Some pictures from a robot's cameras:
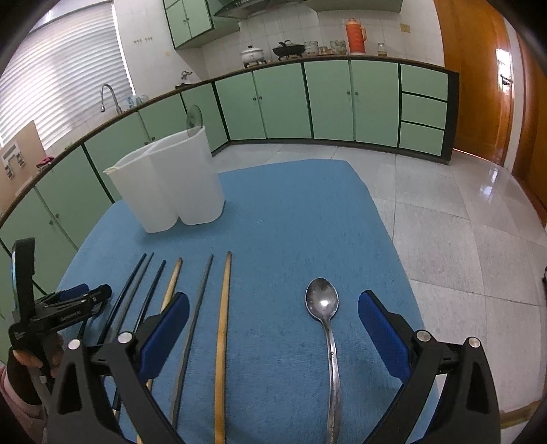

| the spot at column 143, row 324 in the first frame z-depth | 71 mm. |
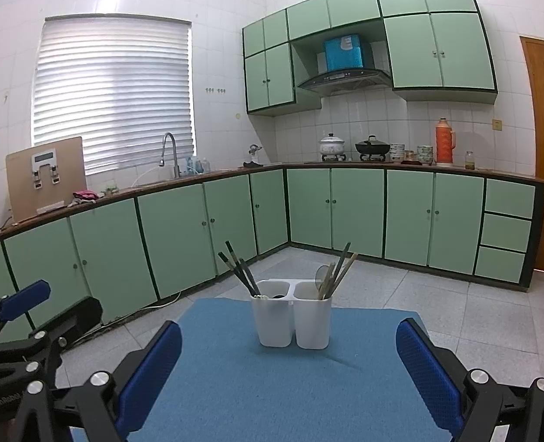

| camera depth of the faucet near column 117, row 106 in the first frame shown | 1210 mm. |
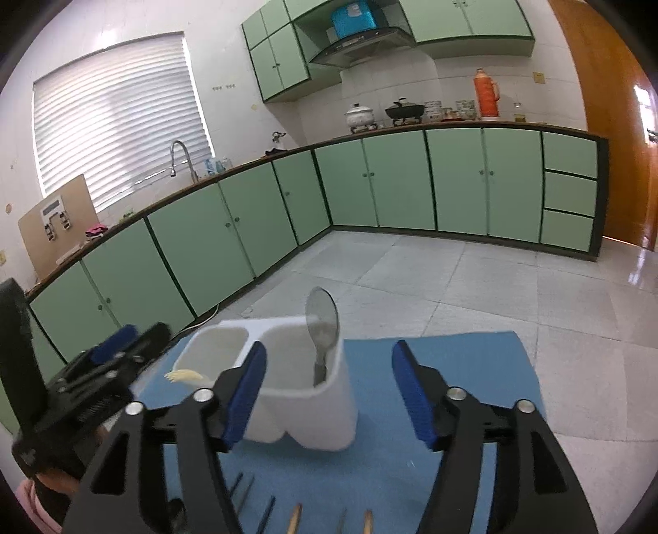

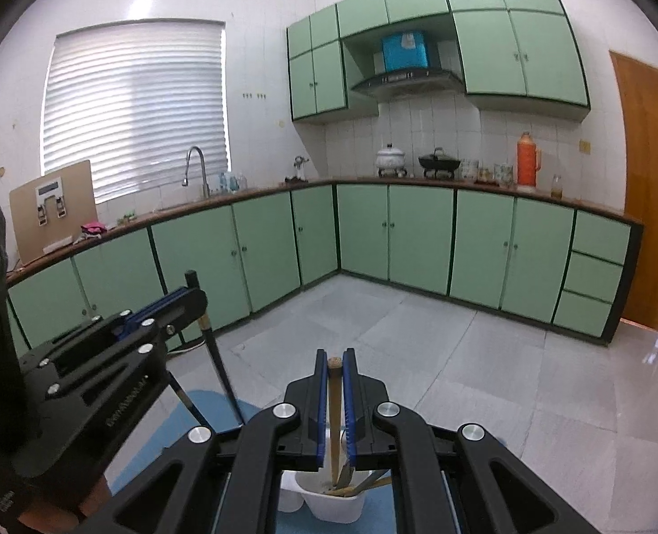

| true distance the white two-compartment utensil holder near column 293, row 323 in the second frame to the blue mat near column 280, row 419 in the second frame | 198 mm. |
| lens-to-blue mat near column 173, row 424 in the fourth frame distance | 379 mm. |
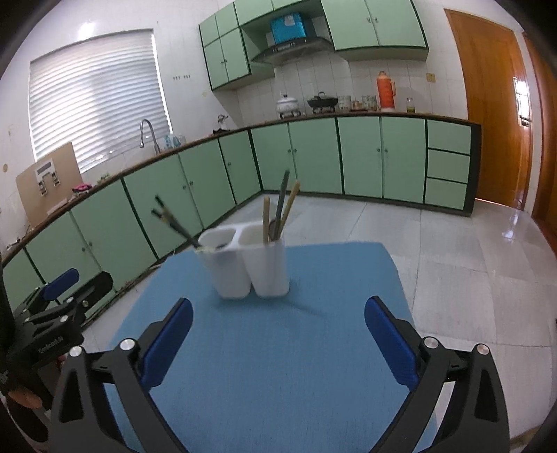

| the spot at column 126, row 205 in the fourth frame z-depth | 1410 mm. |
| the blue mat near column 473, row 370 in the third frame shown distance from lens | 250 mm. |
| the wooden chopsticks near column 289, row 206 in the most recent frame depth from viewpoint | 285 mm. |
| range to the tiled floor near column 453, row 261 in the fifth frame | 957 mm. |
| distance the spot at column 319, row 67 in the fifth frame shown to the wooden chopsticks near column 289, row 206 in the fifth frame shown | 2314 mm. |
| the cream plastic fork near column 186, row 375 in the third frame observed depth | 179 mm. |
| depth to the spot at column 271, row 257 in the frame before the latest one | 1738 mm. |
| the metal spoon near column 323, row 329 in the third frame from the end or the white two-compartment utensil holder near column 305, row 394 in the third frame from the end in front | The white two-compartment utensil holder. |
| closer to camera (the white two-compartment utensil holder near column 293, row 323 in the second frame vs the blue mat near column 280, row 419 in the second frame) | The blue mat. |
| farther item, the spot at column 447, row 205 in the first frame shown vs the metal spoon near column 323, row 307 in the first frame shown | The spot at column 447, row 205 in the first frame shown. |
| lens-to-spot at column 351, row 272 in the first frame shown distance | 190 mm. |
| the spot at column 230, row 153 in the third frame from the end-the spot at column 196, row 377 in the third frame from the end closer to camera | The spot at column 196, row 377 in the third frame from the end. |
